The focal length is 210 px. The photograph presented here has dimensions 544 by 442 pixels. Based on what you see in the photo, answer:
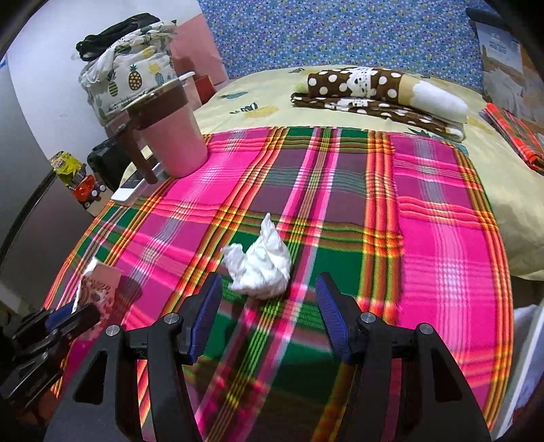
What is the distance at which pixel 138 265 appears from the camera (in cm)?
19.4

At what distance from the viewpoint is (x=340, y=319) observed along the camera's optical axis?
0.075 m

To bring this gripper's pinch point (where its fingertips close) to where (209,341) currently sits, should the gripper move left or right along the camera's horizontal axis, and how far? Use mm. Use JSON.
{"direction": "left", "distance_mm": 41}

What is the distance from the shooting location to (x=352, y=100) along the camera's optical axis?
455 millimetres

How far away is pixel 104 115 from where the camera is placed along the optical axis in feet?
2.451

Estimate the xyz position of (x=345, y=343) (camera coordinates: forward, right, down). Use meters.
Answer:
(0.065, 0.030, 0.043)

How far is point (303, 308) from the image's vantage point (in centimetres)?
13.1

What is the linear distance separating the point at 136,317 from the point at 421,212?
274 millimetres

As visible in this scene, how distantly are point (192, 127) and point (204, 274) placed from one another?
204mm

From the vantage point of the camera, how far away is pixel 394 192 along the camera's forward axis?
0.171 metres

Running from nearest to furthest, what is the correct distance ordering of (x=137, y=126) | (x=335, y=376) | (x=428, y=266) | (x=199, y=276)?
(x=335, y=376)
(x=428, y=266)
(x=199, y=276)
(x=137, y=126)

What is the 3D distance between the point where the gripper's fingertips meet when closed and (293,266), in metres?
0.032

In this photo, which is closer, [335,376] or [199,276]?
[335,376]

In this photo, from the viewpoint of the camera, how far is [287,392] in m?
0.097

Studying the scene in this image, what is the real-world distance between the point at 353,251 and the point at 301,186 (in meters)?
0.090

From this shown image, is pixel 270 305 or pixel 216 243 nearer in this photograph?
pixel 270 305

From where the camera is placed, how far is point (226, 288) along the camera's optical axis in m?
0.155

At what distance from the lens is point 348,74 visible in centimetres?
41.9

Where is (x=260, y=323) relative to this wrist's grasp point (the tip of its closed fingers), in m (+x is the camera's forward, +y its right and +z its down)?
(0.003, -0.005, 0.029)

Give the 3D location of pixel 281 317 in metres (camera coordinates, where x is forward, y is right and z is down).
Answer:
(0.132, 0.011, 0.061)

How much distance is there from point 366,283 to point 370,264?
0.015 meters

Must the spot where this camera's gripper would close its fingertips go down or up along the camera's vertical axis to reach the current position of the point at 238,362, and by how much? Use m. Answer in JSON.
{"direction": "down", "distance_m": 0.054}

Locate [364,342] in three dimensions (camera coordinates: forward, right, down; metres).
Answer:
(0.062, 0.036, 0.043)

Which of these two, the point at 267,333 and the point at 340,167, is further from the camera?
the point at 340,167

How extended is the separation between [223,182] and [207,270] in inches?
4.63

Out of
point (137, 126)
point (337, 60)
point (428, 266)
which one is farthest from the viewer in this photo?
point (337, 60)

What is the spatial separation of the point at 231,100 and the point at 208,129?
0.944 feet
